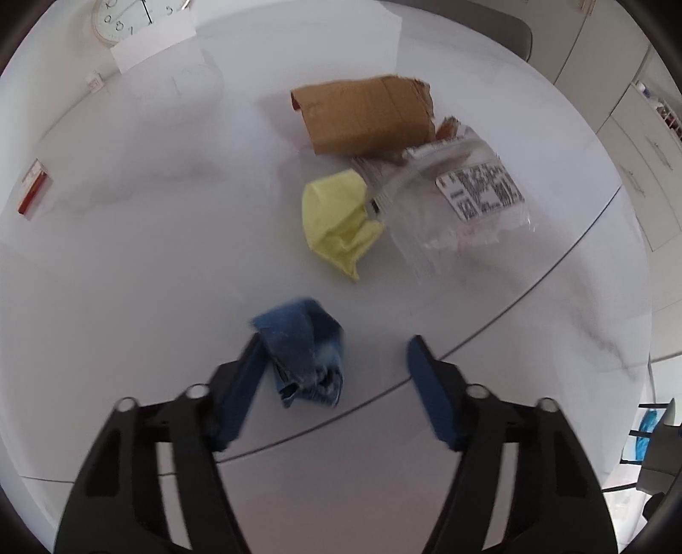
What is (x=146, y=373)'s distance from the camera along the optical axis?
0.115m

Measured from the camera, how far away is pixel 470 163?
0.366ft

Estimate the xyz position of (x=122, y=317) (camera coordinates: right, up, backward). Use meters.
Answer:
(-0.137, -0.025, -0.125)

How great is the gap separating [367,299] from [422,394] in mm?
56

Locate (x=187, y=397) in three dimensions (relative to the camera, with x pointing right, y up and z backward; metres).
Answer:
(-0.048, -0.038, -0.068)

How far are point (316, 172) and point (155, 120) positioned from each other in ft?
0.684

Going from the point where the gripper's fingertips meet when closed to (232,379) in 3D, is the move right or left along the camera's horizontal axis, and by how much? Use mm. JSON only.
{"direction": "left", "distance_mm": 35}

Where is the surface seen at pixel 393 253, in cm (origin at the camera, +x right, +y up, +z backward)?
(3.1, 1.3, -14.0)

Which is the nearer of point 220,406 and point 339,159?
point 220,406

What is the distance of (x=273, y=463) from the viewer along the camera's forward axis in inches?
4.06

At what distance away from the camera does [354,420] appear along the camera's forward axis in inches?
4.39

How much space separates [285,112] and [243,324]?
16.8 cm

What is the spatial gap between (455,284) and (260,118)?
190 mm

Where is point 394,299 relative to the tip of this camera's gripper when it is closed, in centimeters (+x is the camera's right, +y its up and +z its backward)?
(3.0, 2.4, -0.1)

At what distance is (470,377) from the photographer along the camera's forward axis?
0.117 m

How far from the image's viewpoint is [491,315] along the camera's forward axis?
0.421 ft

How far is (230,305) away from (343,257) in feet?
0.208

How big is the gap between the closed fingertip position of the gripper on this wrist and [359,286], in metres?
0.033

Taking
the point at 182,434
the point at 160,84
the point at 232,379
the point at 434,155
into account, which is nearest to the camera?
the point at 182,434

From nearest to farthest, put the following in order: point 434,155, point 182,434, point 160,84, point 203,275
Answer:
point 182,434 → point 434,155 → point 203,275 → point 160,84

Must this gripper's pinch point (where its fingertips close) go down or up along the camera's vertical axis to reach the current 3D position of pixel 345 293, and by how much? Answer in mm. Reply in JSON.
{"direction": "up", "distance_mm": 27}

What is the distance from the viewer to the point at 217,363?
0.119m

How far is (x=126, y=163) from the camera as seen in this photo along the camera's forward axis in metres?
0.172

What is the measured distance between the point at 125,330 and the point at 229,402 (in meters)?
0.111

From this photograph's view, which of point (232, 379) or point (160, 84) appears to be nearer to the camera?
point (232, 379)

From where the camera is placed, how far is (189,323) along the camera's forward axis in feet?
0.413
